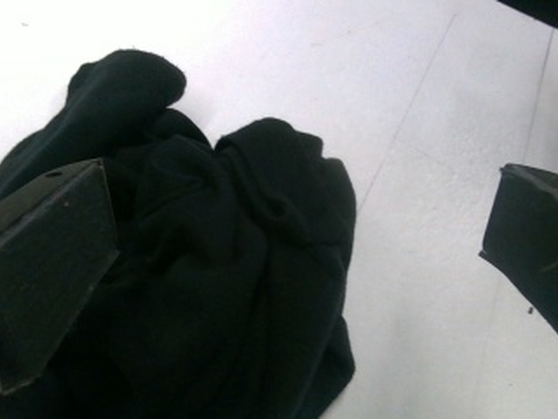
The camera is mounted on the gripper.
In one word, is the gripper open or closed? Open
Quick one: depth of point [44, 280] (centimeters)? Roughly 7 centimetres.
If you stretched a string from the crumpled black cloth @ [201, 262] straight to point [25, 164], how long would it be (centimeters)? Roughly 7 centimetres.
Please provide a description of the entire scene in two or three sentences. A crumpled, very dark piece of fabric lies on a white surface, filling much of the left and lower part of the view. Two dark gripper fingers enter from the left and right edges. The white surface bears faint lines and a few small dark specks.
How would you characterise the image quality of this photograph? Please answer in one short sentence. The image is somewhat soft and grainy, with little detail visible in the dark areas.
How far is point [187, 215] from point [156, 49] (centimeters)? Roughly 17 centimetres.
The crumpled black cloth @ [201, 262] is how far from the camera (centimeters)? Roughly 12 centimetres.
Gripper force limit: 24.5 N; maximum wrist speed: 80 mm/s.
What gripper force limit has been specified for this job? 24.5 N
